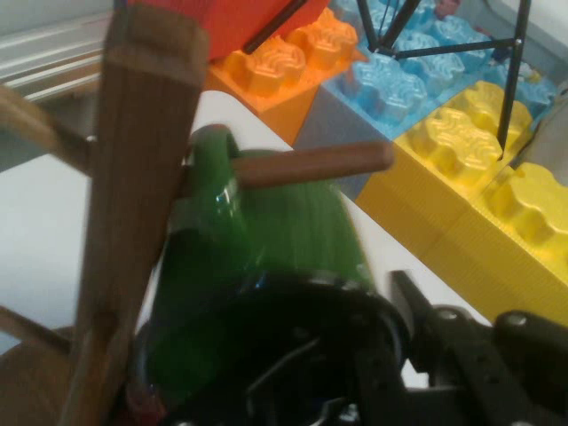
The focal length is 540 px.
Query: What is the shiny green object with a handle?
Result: It is a green mug.
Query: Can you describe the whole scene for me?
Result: A green mug hangs from a wooden stand with pegs, above a white surface. Behind it are big orange, blue and yellow toy building bricks with knobbly tops. Dark gripper parts show along the bottom edge of the view.
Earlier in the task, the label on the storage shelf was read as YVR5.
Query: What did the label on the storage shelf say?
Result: It said YVR5.
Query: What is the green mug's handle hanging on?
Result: It is hanging on a wooden peg of the stand.
Query: How far away does the wooden mug tree at pixel <132, 203> sit from the point where this was shot? Roughly is fine. Tell me briefly.
Result: That's 147 mm.
